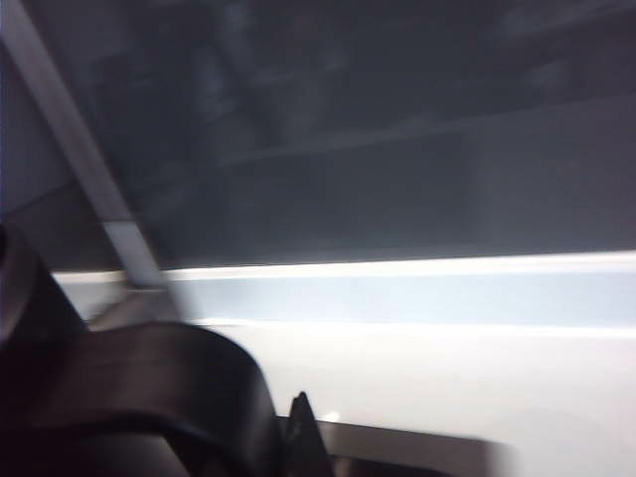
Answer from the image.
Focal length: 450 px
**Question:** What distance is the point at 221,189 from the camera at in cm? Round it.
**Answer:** about 39 cm

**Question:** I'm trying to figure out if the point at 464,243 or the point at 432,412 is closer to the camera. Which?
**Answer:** the point at 432,412

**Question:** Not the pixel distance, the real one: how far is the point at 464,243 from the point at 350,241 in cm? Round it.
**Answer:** about 9 cm

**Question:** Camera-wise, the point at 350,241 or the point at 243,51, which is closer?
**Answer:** the point at 243,51

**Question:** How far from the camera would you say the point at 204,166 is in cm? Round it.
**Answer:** about 38 cm

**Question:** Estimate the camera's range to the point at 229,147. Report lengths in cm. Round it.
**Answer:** about 37 cm

